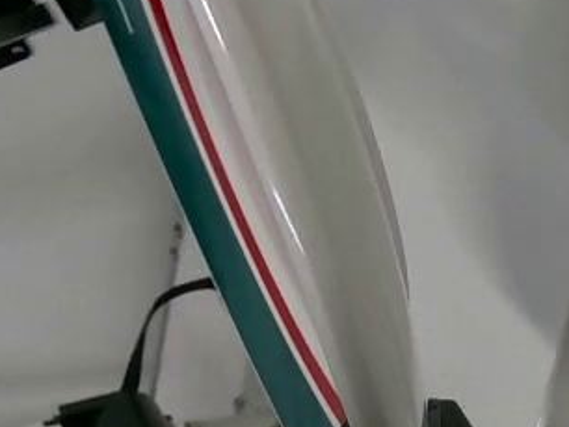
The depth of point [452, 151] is 15 inches.
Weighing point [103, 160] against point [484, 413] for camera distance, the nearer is point [484, 413].
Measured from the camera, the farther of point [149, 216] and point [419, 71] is point [149, 216].
